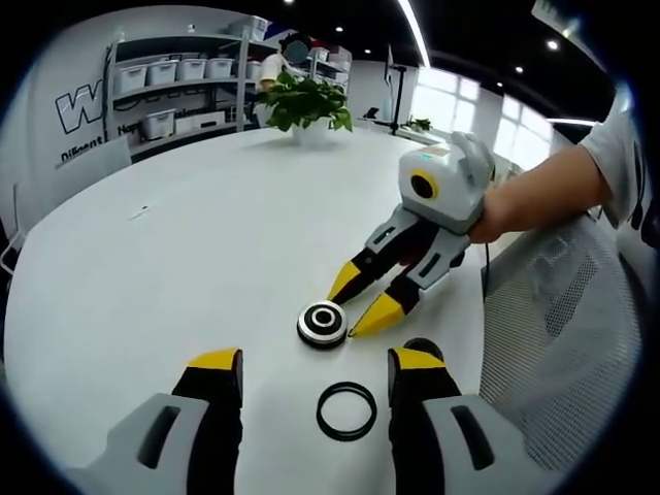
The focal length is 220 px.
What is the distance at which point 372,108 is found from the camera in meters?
1.725

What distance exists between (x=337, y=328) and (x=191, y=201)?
36.1cm

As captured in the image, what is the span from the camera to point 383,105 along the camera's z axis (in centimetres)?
172.2

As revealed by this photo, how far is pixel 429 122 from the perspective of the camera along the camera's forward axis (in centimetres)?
326.6

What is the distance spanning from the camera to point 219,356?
0.091m

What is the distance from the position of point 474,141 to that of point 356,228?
218 millimetres

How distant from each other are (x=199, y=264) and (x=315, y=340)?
0.168 m

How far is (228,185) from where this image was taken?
0.422 metres

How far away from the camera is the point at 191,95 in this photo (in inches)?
69.86

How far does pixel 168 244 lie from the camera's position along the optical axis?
0.823 ft

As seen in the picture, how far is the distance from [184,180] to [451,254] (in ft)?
1.845

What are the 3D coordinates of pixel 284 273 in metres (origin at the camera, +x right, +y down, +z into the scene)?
(-0.045, 0.025, 0.237)

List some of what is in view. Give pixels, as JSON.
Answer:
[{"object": "ring", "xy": [344, 409]}]

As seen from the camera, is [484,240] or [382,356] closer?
[382,356]

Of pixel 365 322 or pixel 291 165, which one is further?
pixel 291 165

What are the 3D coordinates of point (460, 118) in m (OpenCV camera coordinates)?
(3.169, -3.125, 3.672)

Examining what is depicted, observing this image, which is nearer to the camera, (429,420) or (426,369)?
(429,420)

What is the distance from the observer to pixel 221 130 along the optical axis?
2219 millimetres
